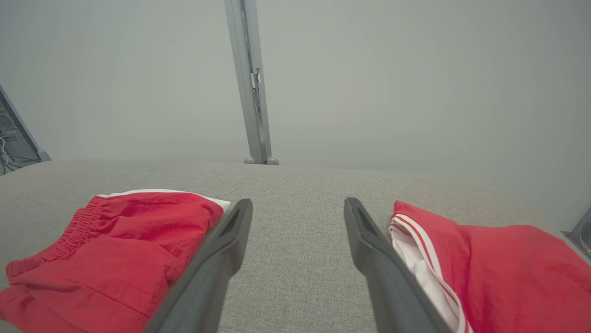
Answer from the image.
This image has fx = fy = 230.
<question>Of pixel (479, 156) and pixel (502, 27), which sits deeper in the scene?</question>
<answer>pixel (479, 156)</answer>
<question>Of pixel (212, 135) and pixel (308, 23), which sits deeper in the scene?</question>
<answer>pixel (212, 135)</answer>
<question>Of pixel (245, 298) and pixel (430, 76), which sits deeper in the scene?</question>
<answer>pixel (430, 76)</answer>
<question>Find the distance between pixel (42, 138) and the camera.</question>
<answer>89.1 centimeters</answer>
